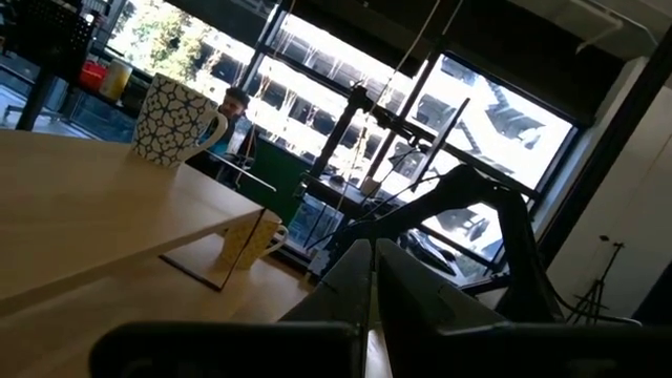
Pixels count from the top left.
For the mug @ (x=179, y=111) to come early in a sideways sweep across the picture, which side should the sweep start on, left or right?
Left.
Judging by the camera image, is 'the gripper is not to the left of the handle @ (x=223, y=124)' false or true?
True.
If each half of the frame held a separate inventory, which half's inventory, right or left, would contain the mug?
Left.
If the image were cropped to keep only x < width / 2, would the handle be cut out?
No.
